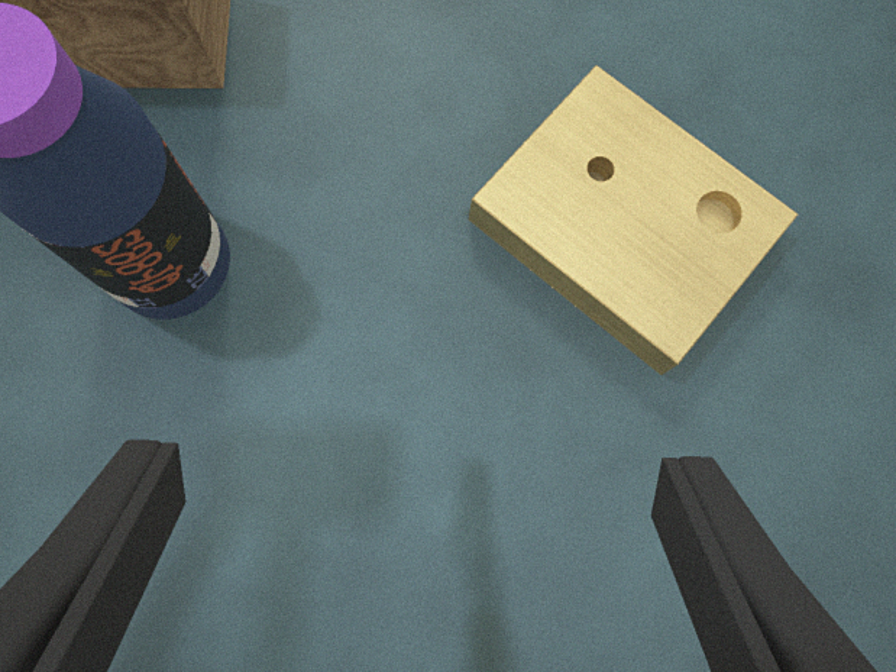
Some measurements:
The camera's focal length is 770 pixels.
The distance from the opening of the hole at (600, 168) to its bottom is 13 millimeters.
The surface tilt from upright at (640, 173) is 90 deg.
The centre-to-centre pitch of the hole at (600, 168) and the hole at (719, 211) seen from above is 43 millimeters.
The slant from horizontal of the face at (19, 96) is 0 deg.
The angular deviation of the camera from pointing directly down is 14 deg.
